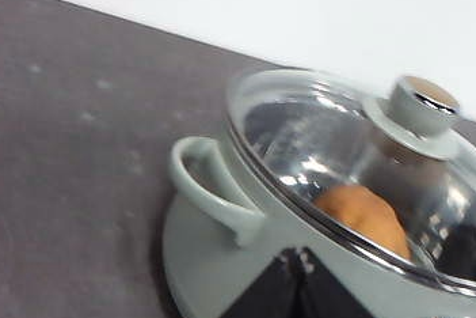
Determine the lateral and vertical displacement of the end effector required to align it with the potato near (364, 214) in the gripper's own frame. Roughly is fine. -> It's 5 centimetres to the right and 12 centimetres down in the gripper's frame.
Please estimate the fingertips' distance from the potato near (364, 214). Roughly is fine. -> That's about 29 centimetres.
